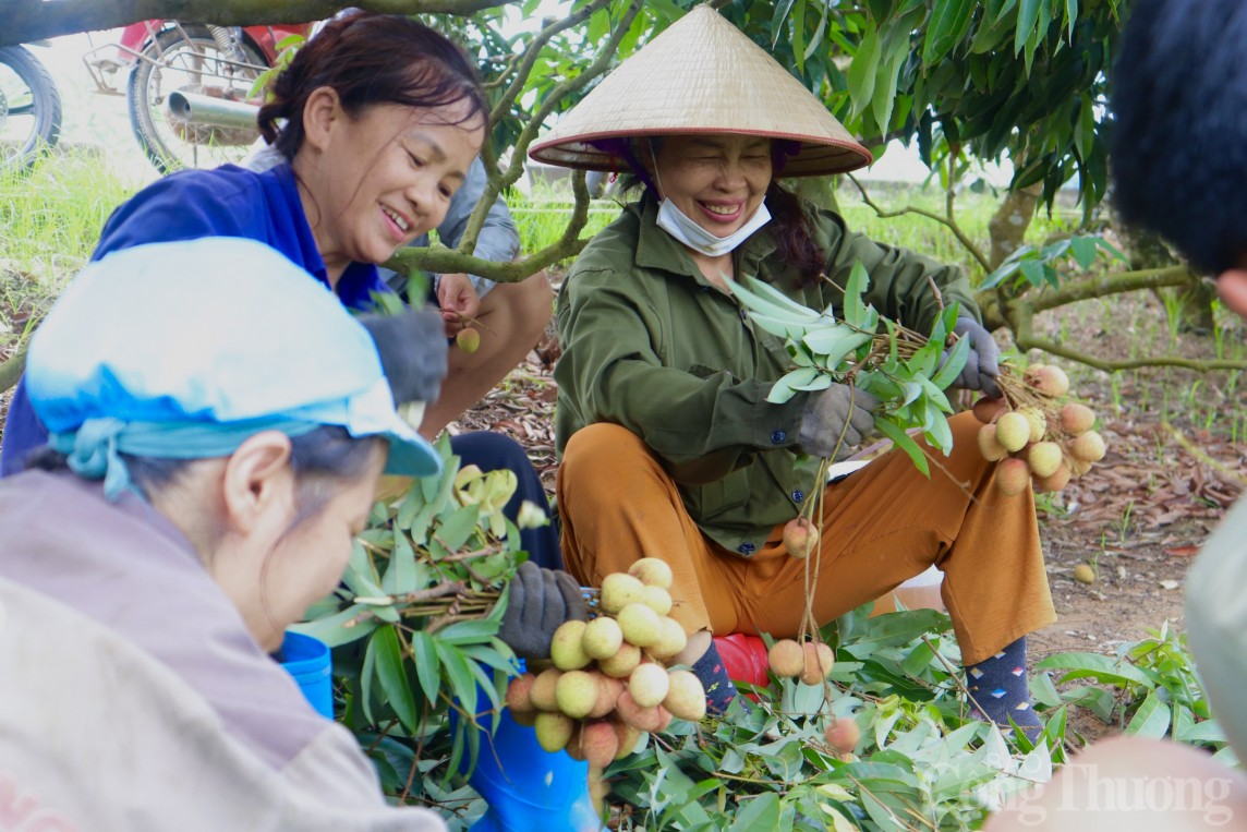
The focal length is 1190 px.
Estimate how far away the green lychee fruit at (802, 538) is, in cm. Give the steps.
Edges: (801, 517), (801, 559)
Real size ~ 7.7 cm
Size in the image = 559 - 517 = 42 px
Distance = focal length * real size / size in the image = 1190 * 7.7 / 42 = 218.2 cm
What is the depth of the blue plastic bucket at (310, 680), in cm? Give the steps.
Edges: (286, 632), (333, 719)
Real size ~ 11.9 cm
Size in the image = sqrt((333 - 286)**2 + (719 - 632)**2) = 99 px
Distance = focal length * real size / size in the image = 1190 * 11.9 / 99 = 143.0 cm
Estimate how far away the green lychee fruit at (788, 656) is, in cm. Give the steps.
Edges: (786, 639), (786, 678)
Real size ~ 6.9 cm
Size in the image = 678 - 639 = 39 px
Distance = focal length * real size / size in the image = 1190 * 6.9 / 39 = 210.5 cm
